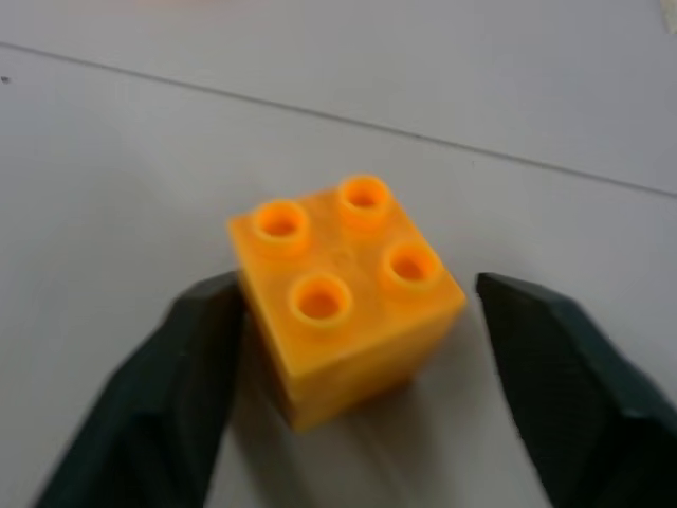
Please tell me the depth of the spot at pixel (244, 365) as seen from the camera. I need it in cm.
Somewhere near 9.9 centimeters.
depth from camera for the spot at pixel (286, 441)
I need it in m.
It's 0.092 meters away.
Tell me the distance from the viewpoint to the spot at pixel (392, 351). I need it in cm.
Approximately 8.3 centimeters.
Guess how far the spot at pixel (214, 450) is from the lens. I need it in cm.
7.7 centimeters.
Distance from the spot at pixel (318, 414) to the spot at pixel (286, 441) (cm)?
The distance is about 1.1 centimeters.
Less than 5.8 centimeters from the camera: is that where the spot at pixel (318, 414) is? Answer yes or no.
No.
